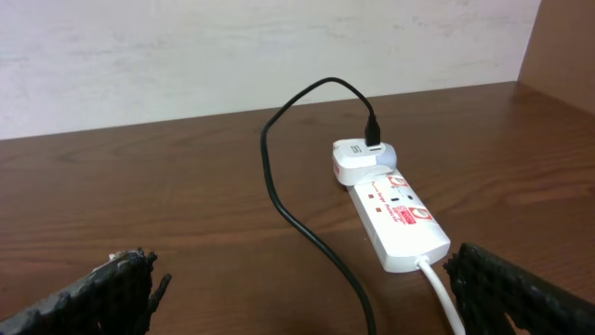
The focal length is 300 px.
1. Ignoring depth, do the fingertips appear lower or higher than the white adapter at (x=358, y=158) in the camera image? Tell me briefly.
In the camera image, the fingertips appear lower than the white adapter at (x=358, y=158).
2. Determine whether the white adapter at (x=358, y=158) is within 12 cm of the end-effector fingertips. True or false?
False.
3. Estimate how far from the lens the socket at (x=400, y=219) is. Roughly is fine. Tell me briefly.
The depth is 29 cm.
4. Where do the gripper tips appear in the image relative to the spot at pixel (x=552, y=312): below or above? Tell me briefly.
The gripper tips appear above the spot at pixel (x=552, y=312) in the image.
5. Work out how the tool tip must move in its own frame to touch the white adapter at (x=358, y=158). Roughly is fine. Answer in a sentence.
Move the gripper 7 cm to the right, 6 cm down and 23 cm forward.
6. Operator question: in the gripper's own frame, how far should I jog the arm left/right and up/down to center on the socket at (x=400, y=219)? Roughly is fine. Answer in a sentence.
The gripper should go 10 cm to the right and 9 cm down.
